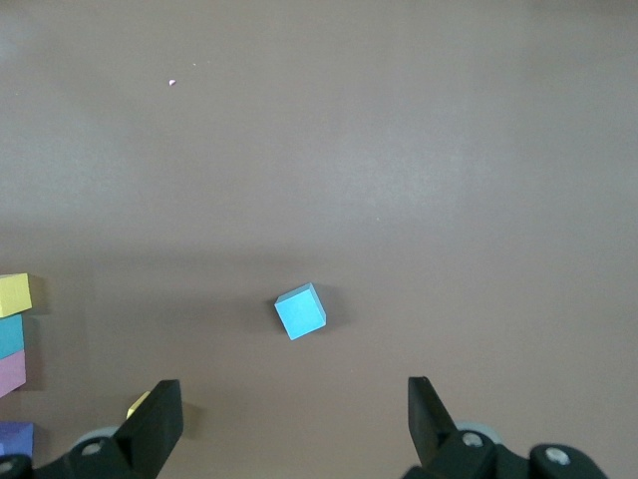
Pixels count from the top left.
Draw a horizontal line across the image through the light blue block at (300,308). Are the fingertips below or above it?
Below.
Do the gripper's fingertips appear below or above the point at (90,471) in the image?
Above.
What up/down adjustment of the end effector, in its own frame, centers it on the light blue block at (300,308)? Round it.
Down 4 inches.
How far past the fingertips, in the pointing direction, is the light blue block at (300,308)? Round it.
About 16 inches.
